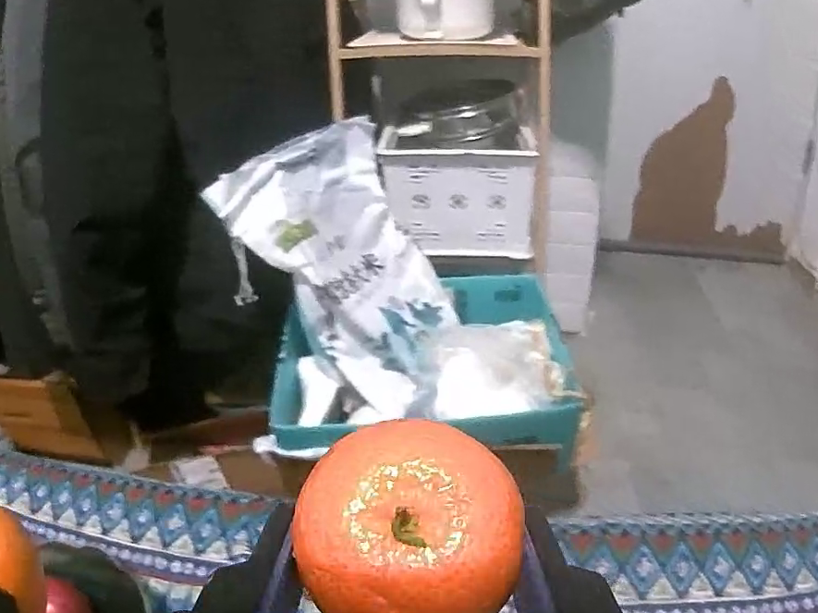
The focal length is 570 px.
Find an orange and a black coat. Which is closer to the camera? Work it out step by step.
Orange: pixel (408, 525), depth ~ 8.8 cm
Black coat: pixel (187, 42), depth ~ 54.7 cm
Comparison: 8.8 < 54.7
Answer: orange
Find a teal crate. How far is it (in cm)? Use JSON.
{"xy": [505, 296], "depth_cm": 79.9}
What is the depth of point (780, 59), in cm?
117.9
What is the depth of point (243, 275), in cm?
61.1
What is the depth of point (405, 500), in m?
0.091
